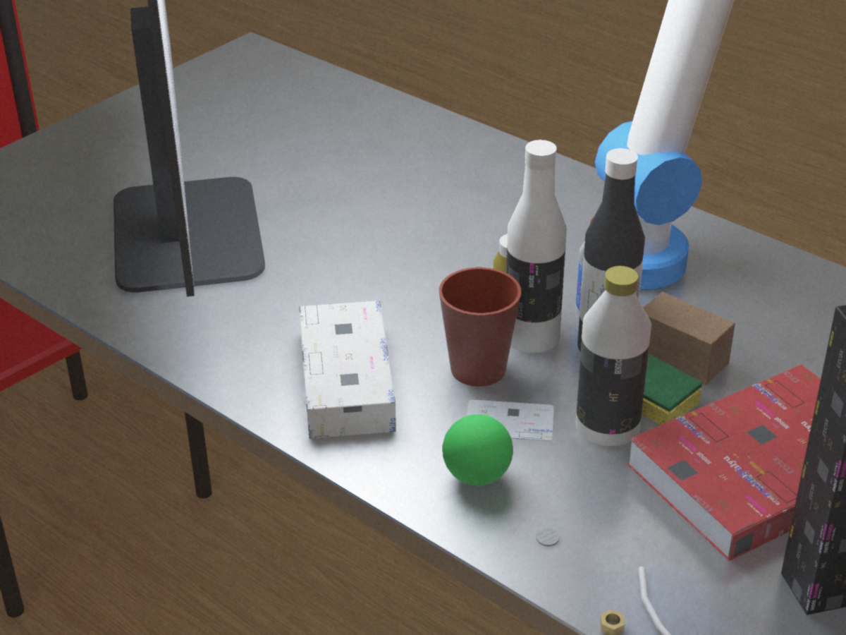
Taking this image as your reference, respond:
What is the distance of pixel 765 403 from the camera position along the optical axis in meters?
1.38

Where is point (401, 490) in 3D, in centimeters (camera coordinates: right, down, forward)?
(-2.0, 16.3, 133.1)

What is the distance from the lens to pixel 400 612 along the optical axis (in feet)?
7.40

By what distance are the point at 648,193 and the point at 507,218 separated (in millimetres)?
242

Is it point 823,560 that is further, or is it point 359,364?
point 359,364

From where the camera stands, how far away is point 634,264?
4.650 feet

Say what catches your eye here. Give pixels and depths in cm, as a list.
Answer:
- box [347, 370]: 141.6 cm
- book [734, 461]: 131.2 cm

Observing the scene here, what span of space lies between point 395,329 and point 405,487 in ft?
0.81

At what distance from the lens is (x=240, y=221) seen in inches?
66.53

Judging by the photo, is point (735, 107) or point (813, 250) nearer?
point (813, 250)

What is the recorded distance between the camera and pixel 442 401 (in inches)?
56.52

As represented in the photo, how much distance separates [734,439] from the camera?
4.382 feet

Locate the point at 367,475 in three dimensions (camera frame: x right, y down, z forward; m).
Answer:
(-0.053, 0.151, 1.348)

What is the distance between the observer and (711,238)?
1.67m

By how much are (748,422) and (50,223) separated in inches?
34.10

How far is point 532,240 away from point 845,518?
0.43 metres

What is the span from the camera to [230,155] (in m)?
1.84

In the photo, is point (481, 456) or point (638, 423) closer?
point (481, 456)
